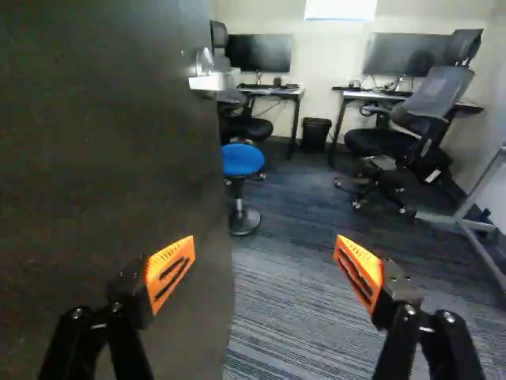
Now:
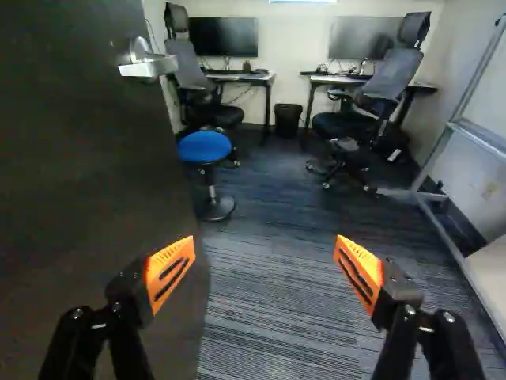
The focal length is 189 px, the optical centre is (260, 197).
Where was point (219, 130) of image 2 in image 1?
[248, 142]
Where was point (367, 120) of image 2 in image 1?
[407, 139]
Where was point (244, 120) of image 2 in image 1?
[273, 133]
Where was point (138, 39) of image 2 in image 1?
[205, 50]
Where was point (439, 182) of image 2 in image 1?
[486, 210]
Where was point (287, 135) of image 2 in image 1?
[314, 150]
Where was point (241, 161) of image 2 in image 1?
[267, 175]
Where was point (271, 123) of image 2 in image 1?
[298, 137]
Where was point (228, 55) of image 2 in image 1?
[260, 70]
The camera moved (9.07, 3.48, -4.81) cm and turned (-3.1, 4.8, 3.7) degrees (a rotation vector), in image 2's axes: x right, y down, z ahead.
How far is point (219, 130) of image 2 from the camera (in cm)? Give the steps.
Same point in image 1: (248, 142)
Lens distortion: small
Corrected for the turn = (248, 142) rotated by (3.1, -4.8, -3.7) degrees = (228, 132)
Disparity in x = 228 - 219 = 9 px, too small to triangulate
Depth ≈ 171.2 cm
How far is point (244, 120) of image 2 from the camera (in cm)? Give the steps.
Same point in image 1: (273, 133)
Lens distortion: small
Corrected for the turn = (273, 133) rotated by (3.1, -4.8, -3.7) degrees = (253, 121)
Disparity in x = 253 - 244 = 9 px, too small to triangulate
Depth ≈ 287.8 cm
